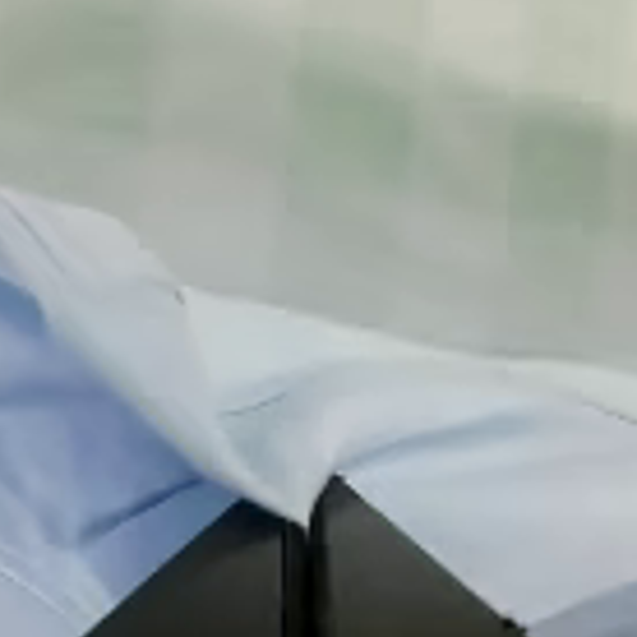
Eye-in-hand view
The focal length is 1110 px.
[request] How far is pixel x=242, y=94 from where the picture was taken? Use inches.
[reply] 11.5 in
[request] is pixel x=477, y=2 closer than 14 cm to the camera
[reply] no
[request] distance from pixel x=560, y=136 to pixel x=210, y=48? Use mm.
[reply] 120 mm
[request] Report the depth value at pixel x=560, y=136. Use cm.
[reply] 34.7 cm
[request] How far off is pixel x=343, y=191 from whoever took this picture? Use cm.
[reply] 30.8 cm
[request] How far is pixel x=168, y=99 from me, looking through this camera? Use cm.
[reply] 28.2 cm
